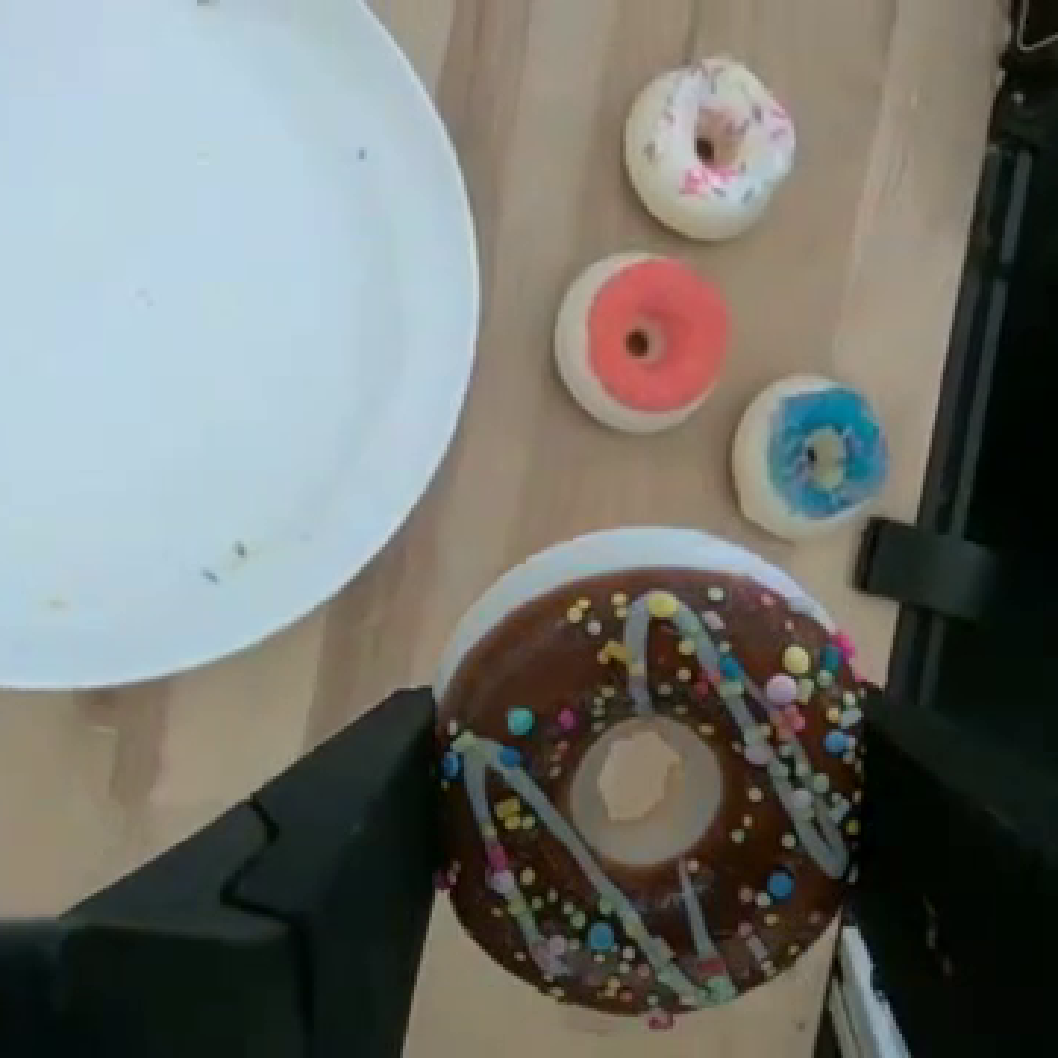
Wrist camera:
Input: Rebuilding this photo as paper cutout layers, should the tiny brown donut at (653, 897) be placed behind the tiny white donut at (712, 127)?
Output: No
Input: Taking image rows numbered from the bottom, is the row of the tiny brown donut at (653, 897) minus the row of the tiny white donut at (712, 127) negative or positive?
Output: Negative
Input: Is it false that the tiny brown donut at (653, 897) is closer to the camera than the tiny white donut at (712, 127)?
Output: No
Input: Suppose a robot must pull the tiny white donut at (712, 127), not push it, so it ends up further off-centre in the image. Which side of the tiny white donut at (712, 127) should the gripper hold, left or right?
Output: Right
